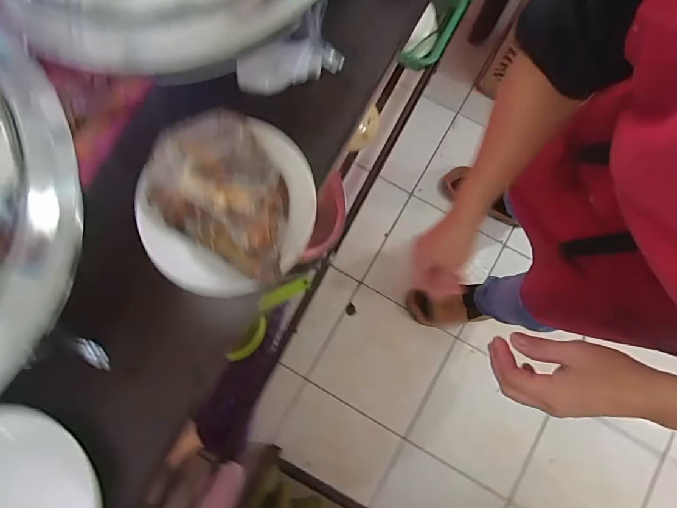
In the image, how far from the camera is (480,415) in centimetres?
117.1

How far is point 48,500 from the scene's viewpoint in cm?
30.2

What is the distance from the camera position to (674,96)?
196 mm

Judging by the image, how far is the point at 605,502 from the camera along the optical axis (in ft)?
3.71

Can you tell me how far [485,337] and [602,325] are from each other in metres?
0.60

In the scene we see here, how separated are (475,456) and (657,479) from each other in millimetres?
490

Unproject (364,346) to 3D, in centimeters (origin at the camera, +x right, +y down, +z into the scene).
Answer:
(7.1, 25.7, 117.4)

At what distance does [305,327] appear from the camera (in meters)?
1.15

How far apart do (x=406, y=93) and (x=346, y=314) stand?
0.70m

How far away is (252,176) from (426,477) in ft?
3.46

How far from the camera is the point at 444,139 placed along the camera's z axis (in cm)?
130.7

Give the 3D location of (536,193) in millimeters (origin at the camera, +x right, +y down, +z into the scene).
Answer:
(325, -100, 690)

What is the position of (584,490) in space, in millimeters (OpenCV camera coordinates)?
(662, 634, 1138)

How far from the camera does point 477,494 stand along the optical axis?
1.12 metres

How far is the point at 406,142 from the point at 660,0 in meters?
1.16

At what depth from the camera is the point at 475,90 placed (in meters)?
1.25

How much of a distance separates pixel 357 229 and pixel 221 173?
2.996 ft

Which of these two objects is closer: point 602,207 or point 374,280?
point 602,207

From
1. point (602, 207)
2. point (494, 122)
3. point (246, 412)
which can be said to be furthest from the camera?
point (246, 412)

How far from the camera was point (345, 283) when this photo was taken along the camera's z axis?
1.18 metres

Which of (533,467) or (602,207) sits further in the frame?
(533,467)

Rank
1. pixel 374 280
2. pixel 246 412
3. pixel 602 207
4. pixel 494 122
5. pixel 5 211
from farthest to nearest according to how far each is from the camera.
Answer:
pixel 374 280
pixel 246 412
pixel 602 207
pixel 494 122
pixel 5 211

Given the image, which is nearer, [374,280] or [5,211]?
[5,211]
